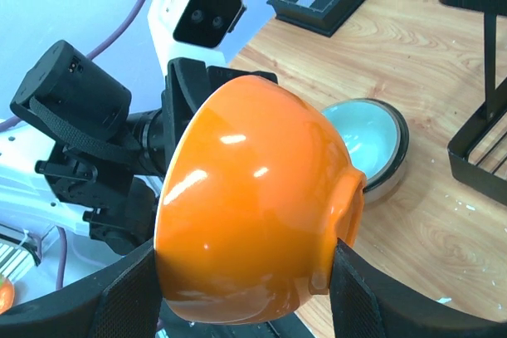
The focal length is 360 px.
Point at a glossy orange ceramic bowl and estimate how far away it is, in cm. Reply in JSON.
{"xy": [261, 195], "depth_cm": 12.0}
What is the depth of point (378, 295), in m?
0.086
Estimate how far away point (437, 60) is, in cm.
46.8
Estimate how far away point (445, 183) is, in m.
0.391
